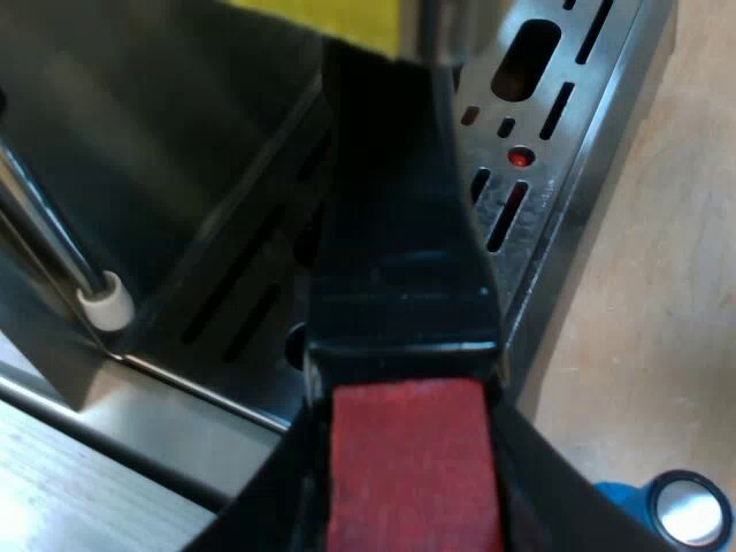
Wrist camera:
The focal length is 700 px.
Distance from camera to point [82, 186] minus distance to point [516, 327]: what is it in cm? -5.2cm
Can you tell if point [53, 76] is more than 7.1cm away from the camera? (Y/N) Y
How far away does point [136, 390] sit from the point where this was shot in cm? 22.4cm
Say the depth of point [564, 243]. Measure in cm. 25.9cm
